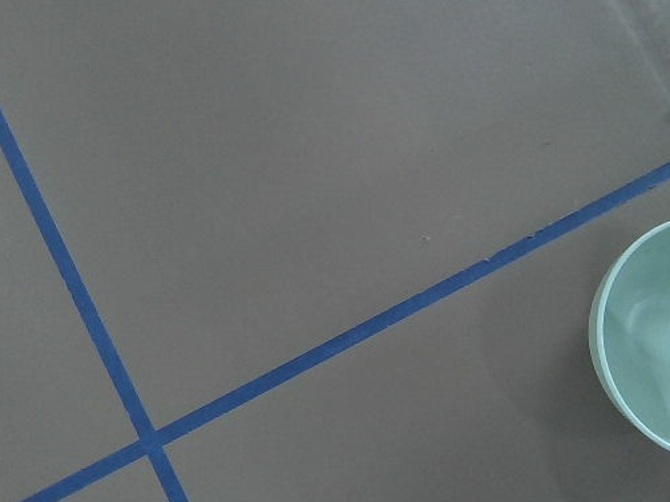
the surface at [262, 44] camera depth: 40.7 cm.
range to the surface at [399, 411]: 37.5 cm.
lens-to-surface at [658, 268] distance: 37.5 cm.
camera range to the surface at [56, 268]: 38.5 cm.
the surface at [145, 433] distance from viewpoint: 37.2 cm.
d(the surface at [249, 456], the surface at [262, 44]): 26.0 cm.
